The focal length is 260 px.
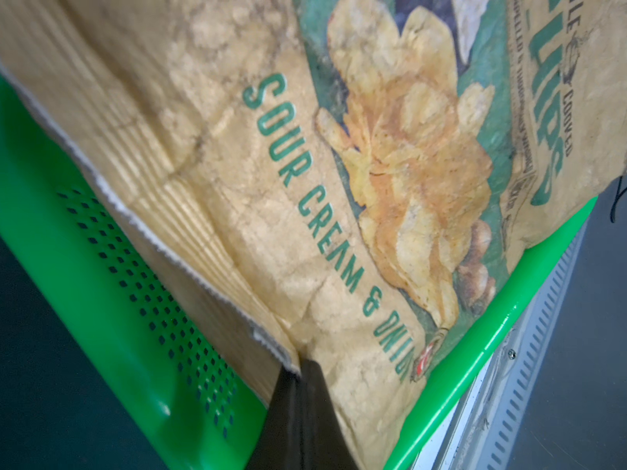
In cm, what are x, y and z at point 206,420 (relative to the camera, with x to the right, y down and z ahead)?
(-4.6, 7.5, 11.3)

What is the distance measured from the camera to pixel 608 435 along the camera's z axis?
366 millimetres

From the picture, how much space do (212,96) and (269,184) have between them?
26 mm

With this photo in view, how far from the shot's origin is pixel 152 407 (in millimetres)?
101

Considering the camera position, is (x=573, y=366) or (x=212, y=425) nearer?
(x=212, y=425)

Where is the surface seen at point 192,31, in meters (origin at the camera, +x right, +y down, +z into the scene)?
(-0.028, -0.045, 0.059)

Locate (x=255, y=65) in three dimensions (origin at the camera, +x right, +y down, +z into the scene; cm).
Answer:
(-1.6, -4.3, 6.9)

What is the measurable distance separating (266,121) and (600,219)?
21.40 inches

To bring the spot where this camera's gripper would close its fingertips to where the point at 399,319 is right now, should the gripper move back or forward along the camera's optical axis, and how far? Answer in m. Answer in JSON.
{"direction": "forward", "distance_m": 0.021}

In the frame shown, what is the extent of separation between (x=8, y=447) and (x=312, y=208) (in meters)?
0.229

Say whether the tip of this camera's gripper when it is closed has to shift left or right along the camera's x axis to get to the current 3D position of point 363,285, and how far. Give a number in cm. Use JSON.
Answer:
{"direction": "right", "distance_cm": 2.4}

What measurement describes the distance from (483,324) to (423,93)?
0.144 meters

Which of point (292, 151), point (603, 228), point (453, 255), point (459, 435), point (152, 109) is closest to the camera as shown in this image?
point (152, 109)

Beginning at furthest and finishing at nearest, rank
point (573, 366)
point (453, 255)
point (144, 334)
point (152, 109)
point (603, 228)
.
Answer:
1. point (603, 228)
2. point (573, 366)
3. point (453, 255)
4. point (144, 334)
5. point (152, 109)

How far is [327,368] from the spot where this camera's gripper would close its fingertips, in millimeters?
9

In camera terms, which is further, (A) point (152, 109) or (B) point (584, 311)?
(B) point (584, 311)

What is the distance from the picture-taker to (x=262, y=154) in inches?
3.00

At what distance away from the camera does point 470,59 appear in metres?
0.105

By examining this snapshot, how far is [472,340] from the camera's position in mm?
170

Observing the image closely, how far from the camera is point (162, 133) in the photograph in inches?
2.46

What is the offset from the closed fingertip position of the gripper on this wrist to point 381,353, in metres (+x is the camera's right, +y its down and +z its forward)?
(0.032, -0.002, 0.015)

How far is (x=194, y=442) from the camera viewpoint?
0.106 metres

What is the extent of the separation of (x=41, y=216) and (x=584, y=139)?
10.54 inches

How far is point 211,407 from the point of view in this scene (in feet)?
0.389

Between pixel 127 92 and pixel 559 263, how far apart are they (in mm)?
478

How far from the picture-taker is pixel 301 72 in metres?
0.077
